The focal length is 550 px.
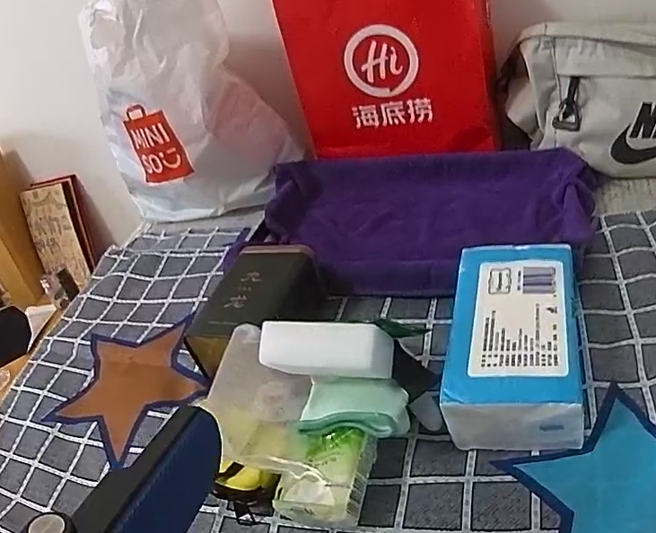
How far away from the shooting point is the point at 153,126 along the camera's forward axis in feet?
2.04

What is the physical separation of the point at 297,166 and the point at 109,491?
0.62m

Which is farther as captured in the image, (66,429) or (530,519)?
(66,429)

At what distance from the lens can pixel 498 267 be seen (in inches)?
16.15

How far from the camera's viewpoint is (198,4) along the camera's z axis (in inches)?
22.03

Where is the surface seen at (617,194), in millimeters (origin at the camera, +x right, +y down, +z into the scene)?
(314, -80, 543)

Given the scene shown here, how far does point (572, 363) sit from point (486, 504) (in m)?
0.11

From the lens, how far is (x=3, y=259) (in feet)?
3.38

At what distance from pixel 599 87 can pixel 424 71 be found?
19.5cm

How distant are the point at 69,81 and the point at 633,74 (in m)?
0.88

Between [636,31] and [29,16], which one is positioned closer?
[636,31]

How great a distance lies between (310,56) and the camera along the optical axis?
2.023 ft

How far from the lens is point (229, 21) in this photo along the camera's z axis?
733 millimetres

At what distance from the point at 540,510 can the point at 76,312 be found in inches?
21.84

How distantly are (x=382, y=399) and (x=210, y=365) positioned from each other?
179 millimetres

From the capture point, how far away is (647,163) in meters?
0.53

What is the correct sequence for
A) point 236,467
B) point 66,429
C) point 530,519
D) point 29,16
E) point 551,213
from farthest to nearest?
1. point 29,16
2. point 551,213
3. point 66,429
4. point 236,467
5. point 530,519

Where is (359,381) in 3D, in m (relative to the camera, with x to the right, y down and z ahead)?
(0.020, 0.079, 0.374)

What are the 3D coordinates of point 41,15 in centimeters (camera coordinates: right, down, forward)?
(-52.8, -42.0, 80.9)

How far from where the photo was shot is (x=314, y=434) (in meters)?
0.35

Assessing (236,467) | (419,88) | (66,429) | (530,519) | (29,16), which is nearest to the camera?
(530,519)

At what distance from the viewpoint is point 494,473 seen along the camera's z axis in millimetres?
332

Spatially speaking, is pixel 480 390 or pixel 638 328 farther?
pixel 638 328
